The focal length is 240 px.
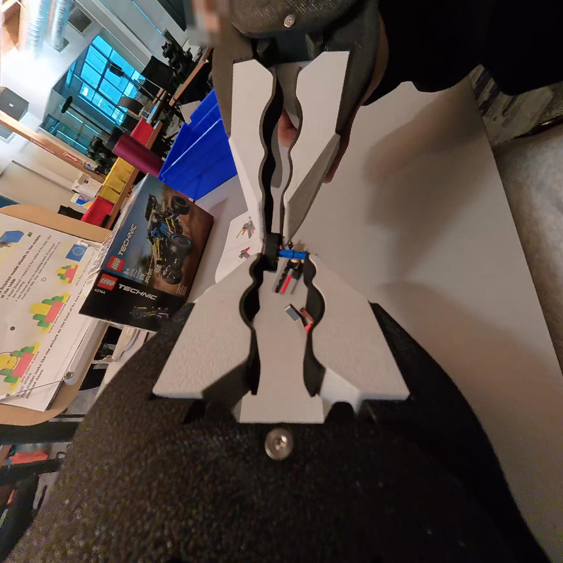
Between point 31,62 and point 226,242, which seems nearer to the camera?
point 226,242

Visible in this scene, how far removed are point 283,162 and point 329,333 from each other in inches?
15.30

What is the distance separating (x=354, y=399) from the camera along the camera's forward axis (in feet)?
0.207

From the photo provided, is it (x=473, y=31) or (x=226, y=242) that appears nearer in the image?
(x=473, y=31)

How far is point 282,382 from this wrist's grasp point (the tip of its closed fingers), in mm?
143

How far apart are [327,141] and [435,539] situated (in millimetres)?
143

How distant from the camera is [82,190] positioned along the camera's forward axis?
6.303ft

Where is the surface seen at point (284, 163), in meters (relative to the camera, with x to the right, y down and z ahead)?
(0.005, -0.200, 0.401)

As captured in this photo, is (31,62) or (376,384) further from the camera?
(31,62)

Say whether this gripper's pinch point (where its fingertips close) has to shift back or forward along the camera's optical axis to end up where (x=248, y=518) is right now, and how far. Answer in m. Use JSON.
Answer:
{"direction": "back", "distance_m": 0.112}

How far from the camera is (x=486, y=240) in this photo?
17.1 cm

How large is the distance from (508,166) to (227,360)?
0.335 metres

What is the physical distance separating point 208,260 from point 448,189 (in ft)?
1.252

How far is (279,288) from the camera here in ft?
0.930

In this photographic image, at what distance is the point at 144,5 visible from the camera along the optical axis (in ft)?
15.239

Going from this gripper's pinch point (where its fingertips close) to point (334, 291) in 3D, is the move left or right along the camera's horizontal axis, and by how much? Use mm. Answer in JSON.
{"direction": "right", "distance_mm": 23}

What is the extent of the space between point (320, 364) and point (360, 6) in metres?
0.172

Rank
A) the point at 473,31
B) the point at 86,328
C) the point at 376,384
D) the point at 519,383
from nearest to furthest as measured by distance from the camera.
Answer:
1. the point at 376,384
2. the point at 519,383
3. the point at 473,31
4. the point at 86,328

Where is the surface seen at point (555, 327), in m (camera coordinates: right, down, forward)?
(0.202, 0.034, 0.175)

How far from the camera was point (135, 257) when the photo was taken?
1.275ft

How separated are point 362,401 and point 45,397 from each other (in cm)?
50.1

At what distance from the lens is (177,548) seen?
0.123 ft

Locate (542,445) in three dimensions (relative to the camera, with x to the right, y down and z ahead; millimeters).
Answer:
(133, 84, 120)

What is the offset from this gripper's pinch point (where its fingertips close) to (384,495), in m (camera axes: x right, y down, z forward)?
(0.019, 0.053, -0.110)

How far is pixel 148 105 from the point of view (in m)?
4.426

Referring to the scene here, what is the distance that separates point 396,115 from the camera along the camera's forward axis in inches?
10.97

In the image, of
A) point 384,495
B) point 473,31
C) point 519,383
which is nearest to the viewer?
point 384,495
